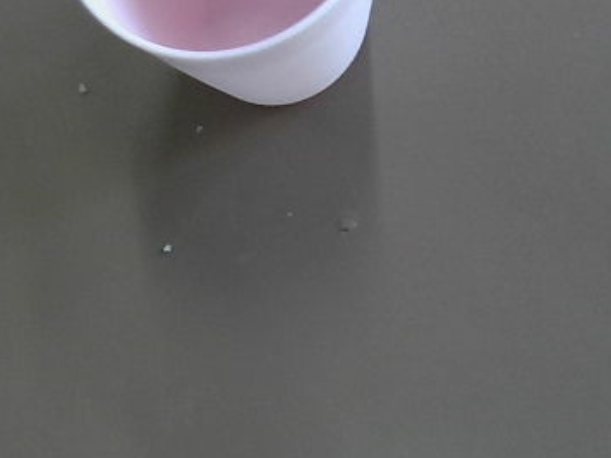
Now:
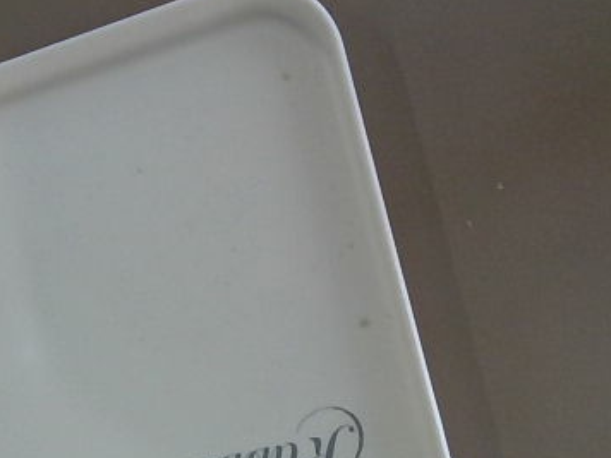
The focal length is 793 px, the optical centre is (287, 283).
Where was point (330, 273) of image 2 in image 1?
out of view
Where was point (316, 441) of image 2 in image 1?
out of view
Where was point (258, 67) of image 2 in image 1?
out of view
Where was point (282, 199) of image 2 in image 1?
out of view
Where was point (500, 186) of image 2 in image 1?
out of view
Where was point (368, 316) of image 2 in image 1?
out of view
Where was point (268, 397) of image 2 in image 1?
out of view
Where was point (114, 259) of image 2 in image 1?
out of view
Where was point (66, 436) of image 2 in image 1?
out of view
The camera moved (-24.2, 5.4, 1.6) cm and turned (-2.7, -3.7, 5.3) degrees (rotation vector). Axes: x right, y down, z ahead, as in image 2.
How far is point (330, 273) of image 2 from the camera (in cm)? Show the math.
Match in image 1: out of view, so can't triangulate
Estimated depth ≈ 29.1 cm
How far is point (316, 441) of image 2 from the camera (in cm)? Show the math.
Match in image 1: out of view, so can't triangulate
Estimated depth ≈ 29.5 cm
